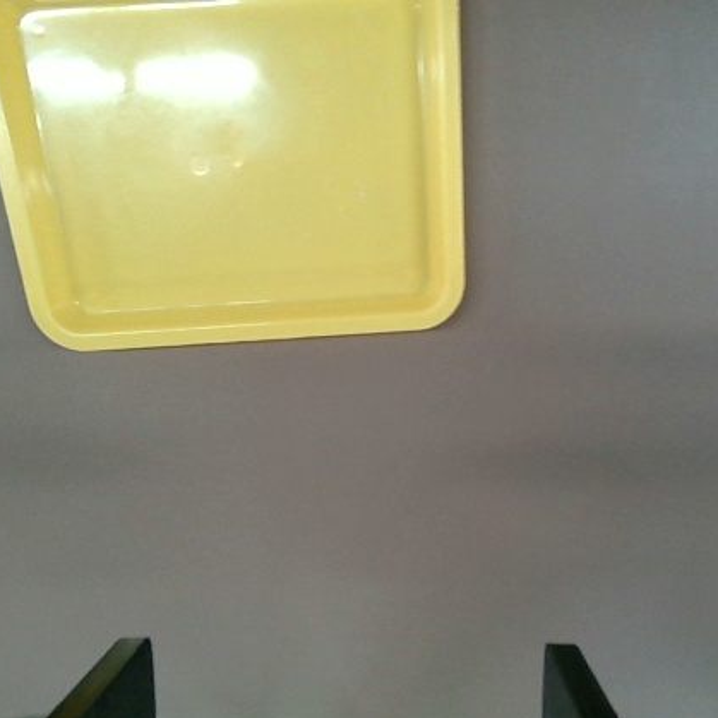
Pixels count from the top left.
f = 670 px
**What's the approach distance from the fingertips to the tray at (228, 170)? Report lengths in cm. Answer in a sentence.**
The forward distance from the fingertips along the gripper's pointing direction to the tray at (228, 170) is 36.8 cm.

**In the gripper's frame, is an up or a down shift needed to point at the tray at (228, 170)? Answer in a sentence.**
In gripper coordinates, the vertical direction toward the tray at (228, 170) is up.

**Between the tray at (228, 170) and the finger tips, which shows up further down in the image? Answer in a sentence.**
The finger tips are further down in the image.

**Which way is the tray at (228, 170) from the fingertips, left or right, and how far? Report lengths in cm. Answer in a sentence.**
The left-right offset of the tray at (228, 170) with respect to the end effector is 11.5 cm left.

